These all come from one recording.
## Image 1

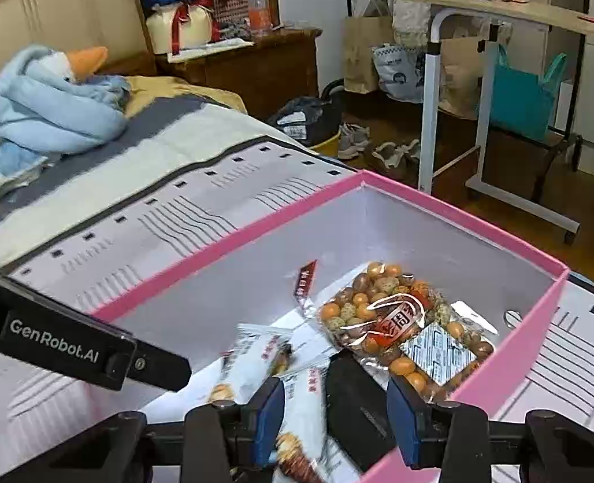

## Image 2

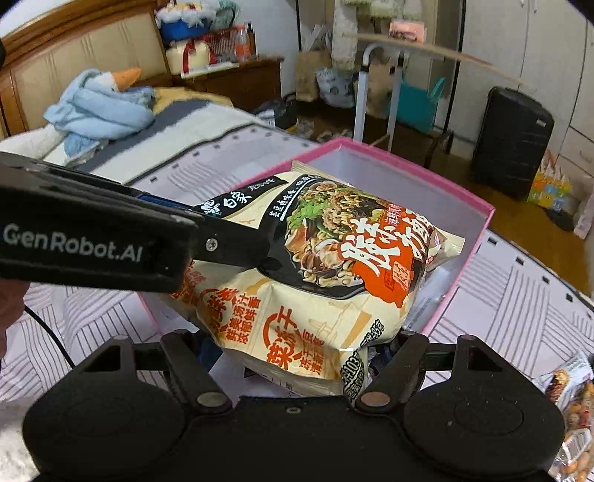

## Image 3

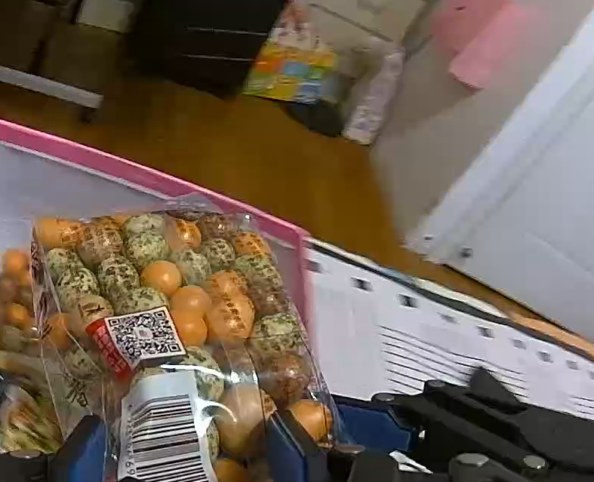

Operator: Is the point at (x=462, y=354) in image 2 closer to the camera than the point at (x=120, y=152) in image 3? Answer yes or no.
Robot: yes
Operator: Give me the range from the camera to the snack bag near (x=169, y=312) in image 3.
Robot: 0.174 metres
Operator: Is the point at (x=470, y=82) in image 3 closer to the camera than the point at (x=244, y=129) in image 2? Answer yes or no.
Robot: no
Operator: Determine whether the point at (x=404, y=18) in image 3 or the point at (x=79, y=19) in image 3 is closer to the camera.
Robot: the point at (x=79, y=19) in image 3
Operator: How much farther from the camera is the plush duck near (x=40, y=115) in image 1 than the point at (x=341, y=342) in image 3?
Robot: 0.283 metres
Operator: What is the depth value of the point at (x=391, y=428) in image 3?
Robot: 0.183 metres
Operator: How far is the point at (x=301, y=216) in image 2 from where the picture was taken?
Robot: 0.139 metres
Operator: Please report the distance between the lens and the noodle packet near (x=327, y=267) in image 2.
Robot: 0.114 metres
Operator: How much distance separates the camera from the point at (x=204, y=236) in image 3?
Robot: 0.213 metres
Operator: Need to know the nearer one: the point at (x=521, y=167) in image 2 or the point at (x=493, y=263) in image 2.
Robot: the point at (x=493, y=263) in image 2
